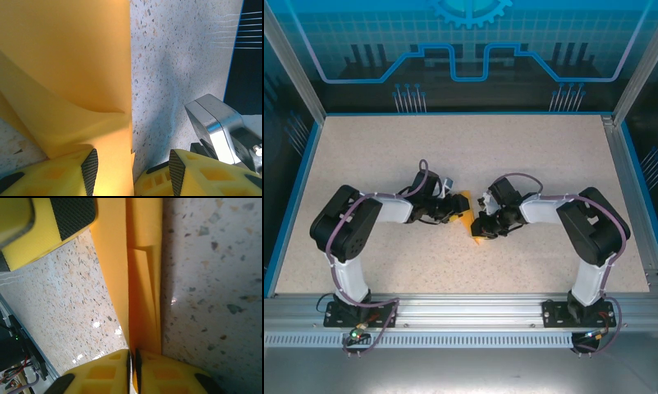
Comparing the spot at 105,349 with the spot at 161,251, the nearer to the camera is the spot at 161,251.
Comparing how far the folded paper located at 141,271 and the spot at 90,234 are from the camera, the farther is the spot at 90,234.
From the camera's viewpoint, the farther of the spot at 121,344 and the spot at 105,374 is the spot at 121,344.
The real-world distance between the spot at 161,251 and the spot at 105,349 is approximately nine centimetres.
The spot at 63,214 sits seven centimetres from the camera.
The distance from the folded paper located at 141,271 to the spot at 121,344 is six centimetres.
The segment joining the spot at 105,374 and the spot at 90,234 has a length of seven centimetres.
